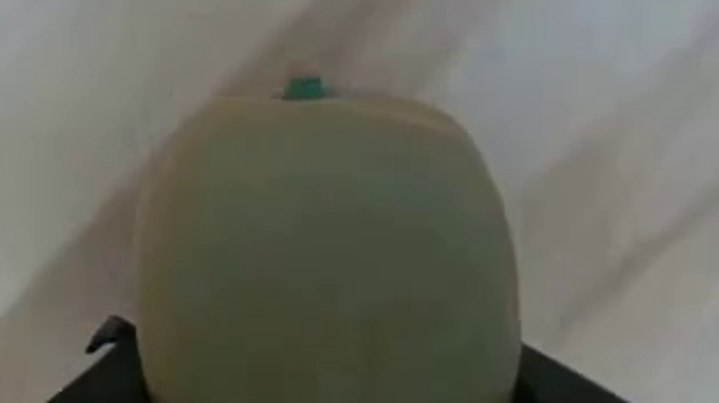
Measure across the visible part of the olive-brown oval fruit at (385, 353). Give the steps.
Actual size ~ 4.3 cm
Edge pixels: (142, 359), (520, 350)
Size in pixels = sqrt((520 - 142)**2 + (359 - 350)**2) = 378 px
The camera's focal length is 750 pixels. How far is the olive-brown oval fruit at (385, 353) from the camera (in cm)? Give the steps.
Depth = focal length * actual size / size in pixels = 750 * 4.3 / 378 = 8.5 cm
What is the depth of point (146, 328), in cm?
8.6
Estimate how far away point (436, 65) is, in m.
0.113
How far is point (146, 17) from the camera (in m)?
0.107
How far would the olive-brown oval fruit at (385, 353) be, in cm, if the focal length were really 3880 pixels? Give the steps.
Depth = focal length * actual size / size in pixels = 3880 * 4.3 / 378 = 44.1 cm
